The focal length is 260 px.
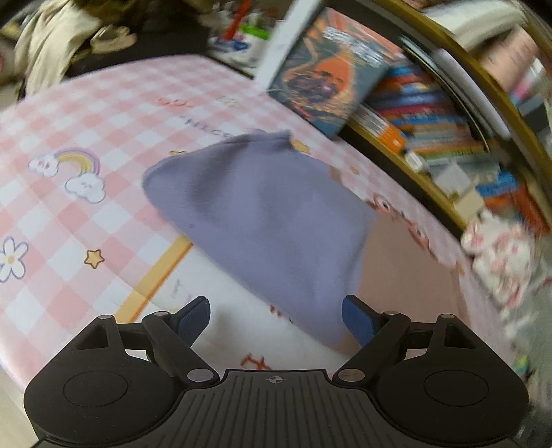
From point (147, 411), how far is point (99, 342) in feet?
0.159

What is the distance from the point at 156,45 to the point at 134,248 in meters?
0.441

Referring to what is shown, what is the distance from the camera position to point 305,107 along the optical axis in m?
0.443

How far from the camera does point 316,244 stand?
0.774 feet

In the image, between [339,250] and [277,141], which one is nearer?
[339,250]

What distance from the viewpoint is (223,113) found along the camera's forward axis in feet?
1.121

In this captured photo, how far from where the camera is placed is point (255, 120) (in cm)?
36.9

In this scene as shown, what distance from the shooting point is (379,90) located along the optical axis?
469 mm

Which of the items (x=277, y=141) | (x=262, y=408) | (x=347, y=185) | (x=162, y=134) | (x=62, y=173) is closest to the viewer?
(x=262, y=408)

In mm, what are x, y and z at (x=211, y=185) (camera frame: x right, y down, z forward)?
(-54, -42, 203)

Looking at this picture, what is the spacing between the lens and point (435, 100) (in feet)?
1.405

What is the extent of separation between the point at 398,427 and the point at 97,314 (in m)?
0.171

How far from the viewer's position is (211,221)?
18.8 centimetres

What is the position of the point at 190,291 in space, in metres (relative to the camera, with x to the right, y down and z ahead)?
(-0.062, 0.039, 0.176)

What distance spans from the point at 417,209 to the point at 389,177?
0.090 m

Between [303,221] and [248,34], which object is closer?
[303,221]

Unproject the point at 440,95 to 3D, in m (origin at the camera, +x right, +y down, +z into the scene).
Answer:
(0.359, -0.312, 0.417)

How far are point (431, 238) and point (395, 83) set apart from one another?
34.2cm

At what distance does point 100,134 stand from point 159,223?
0.141 metres

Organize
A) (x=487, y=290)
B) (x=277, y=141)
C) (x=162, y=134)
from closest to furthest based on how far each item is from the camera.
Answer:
(x=162, y=134)
(x=277, y=141)
(x=487, y=290)

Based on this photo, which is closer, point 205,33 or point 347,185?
point 347,185

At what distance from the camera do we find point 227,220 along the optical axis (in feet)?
0.652

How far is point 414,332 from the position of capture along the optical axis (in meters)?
0.083
